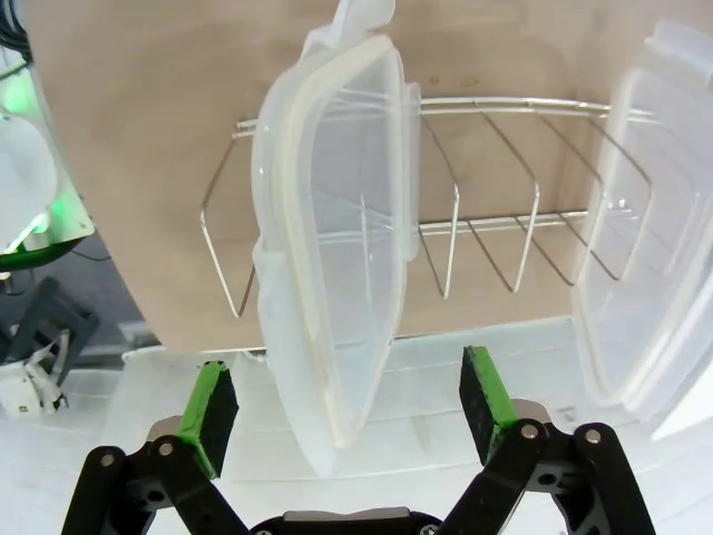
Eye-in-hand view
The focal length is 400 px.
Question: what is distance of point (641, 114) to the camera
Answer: about 20.9 cm

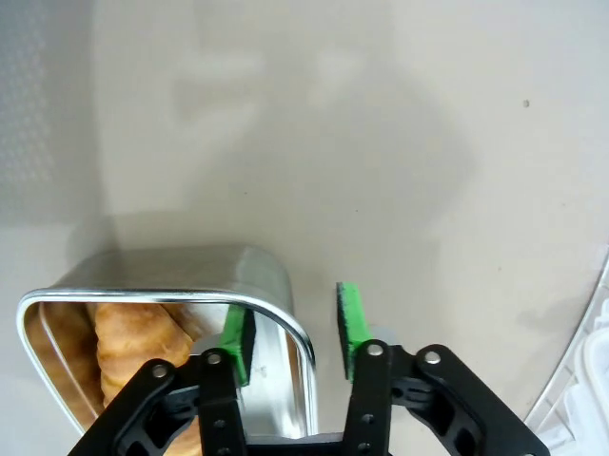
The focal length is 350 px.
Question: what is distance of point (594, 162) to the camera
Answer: about 14.1 cm

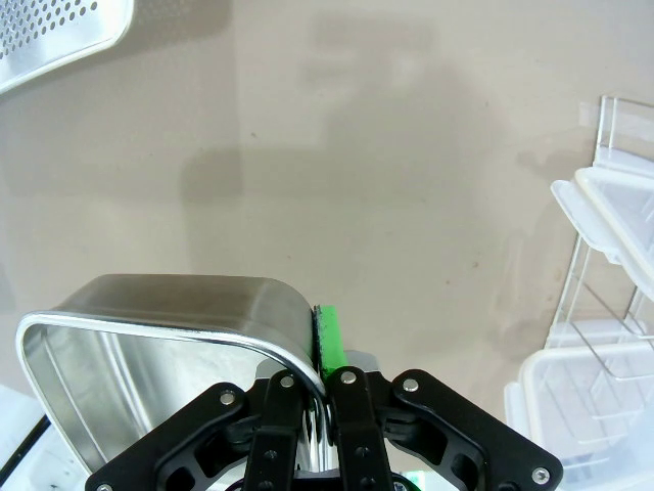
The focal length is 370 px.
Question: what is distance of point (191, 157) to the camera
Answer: about 26.2 cm

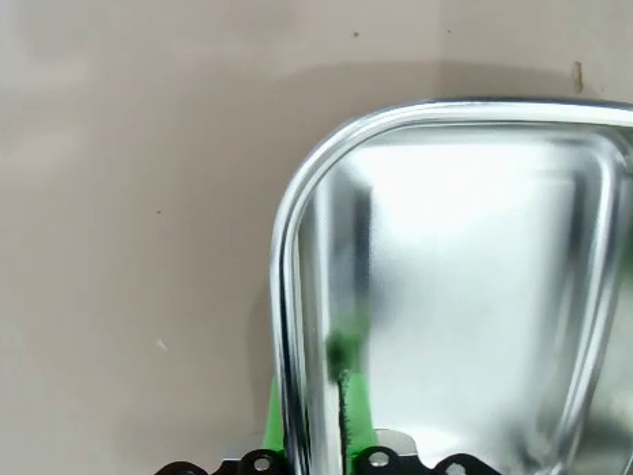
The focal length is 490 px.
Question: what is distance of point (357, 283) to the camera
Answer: about 15.1 cm

